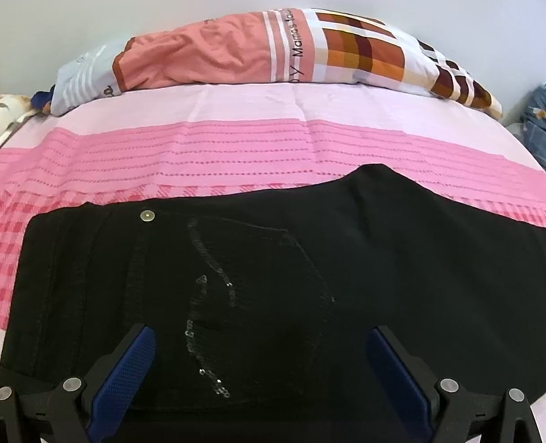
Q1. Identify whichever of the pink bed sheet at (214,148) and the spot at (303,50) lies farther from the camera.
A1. spot at (303,50)

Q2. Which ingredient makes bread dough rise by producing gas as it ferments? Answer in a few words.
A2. Yeast

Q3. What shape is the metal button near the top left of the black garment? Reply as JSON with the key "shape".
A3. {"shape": "round"}

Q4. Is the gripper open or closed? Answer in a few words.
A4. It is open.

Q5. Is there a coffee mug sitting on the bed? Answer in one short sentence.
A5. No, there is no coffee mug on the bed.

